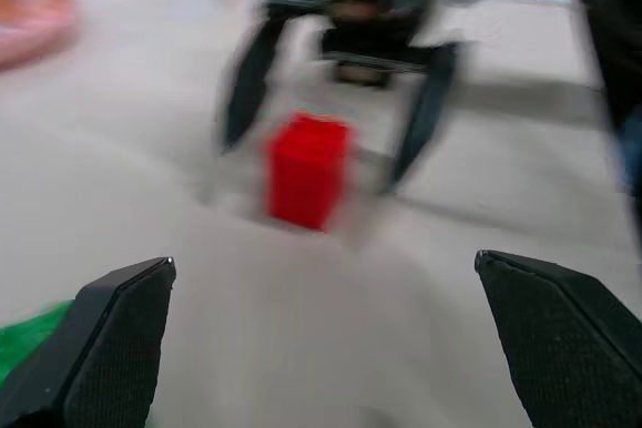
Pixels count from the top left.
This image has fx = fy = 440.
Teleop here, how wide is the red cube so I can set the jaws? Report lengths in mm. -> 35
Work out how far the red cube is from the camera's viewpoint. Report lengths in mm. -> 179
